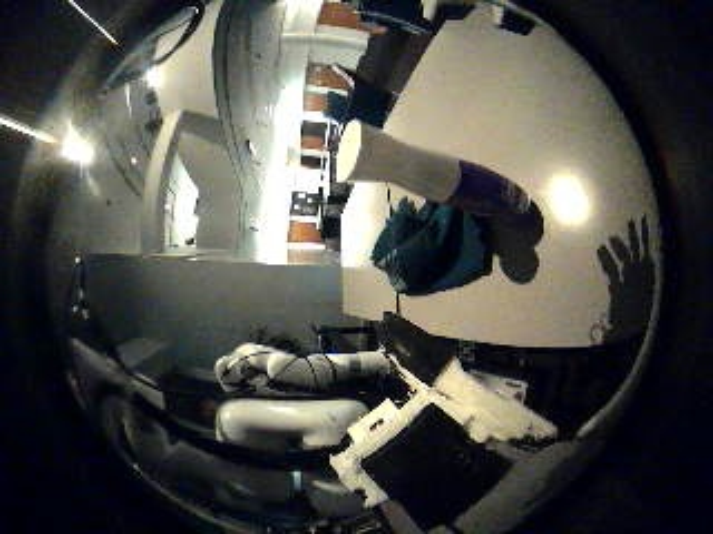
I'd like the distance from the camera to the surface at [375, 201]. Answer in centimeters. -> 73.7 cm
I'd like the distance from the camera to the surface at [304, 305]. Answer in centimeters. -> 209.0 cm
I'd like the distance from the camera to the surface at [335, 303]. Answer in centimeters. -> 223.0 cm
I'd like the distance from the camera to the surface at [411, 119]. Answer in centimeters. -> 44.4 cm
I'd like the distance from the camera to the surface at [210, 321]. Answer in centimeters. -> 166.7 cm
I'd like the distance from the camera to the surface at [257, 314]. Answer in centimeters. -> 188.8 cm
